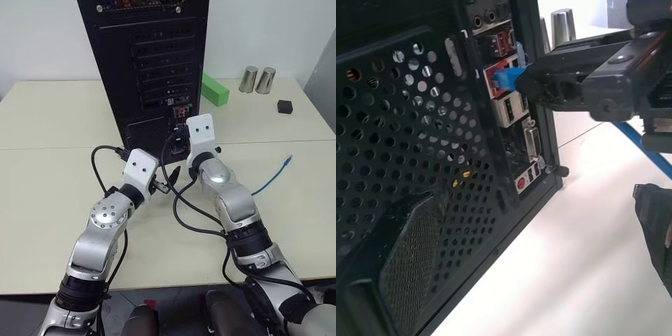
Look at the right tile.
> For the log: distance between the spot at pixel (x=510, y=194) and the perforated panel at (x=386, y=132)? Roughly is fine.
4 inches
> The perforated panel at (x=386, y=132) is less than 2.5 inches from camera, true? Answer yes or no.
no
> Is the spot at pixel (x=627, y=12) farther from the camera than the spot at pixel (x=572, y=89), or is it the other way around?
the spot at pixel (x=572, y=89)
